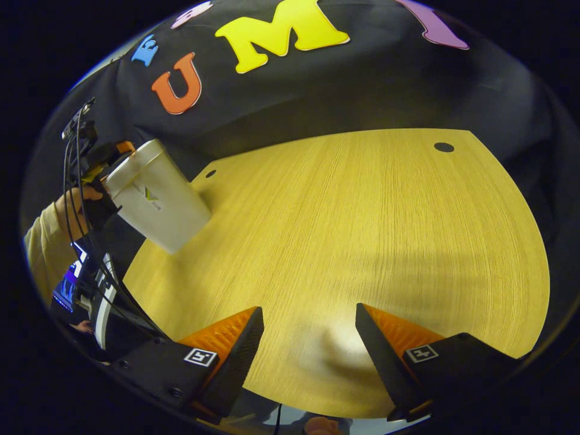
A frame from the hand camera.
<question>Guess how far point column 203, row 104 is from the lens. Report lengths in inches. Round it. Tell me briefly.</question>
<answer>Depth: 22 in.</answer>
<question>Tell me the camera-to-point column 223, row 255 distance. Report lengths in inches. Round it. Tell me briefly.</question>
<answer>About 15 in from the camera.</answer>
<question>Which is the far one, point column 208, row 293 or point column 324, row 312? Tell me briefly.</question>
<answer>Point column 208, row 293 is deeper.</answer>
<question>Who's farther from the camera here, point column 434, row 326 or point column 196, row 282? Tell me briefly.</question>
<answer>Looks like point column 196, row 282.</answer>
